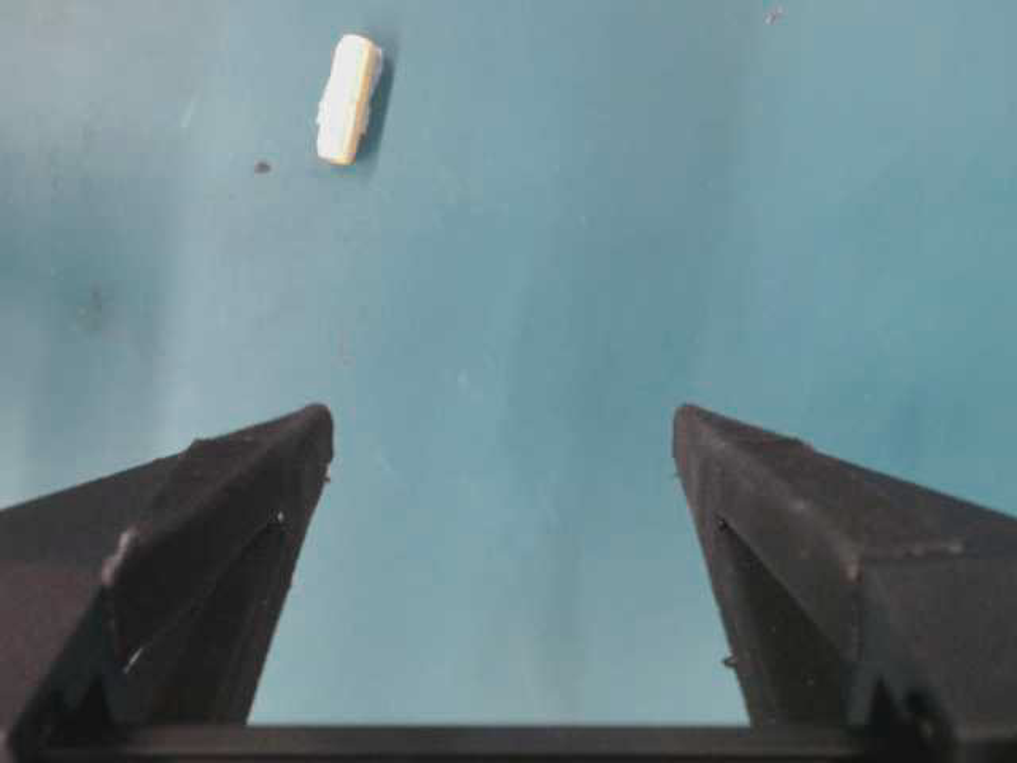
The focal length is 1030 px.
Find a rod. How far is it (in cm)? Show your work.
Pixel: (347, 97)
Endpoints: (332, 162), (361, 37)
Span in pixels = √((361 − 332)² + (162 − 37)²) = 128 px
Real span ≈ 2.4 cm
Depth = focal length × real span / span in pixels = 1030 × 2.4 / 128 = 19.3 cm
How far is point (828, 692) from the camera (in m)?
0.12
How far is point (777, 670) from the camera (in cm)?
11.9
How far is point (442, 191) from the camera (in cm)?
20.5
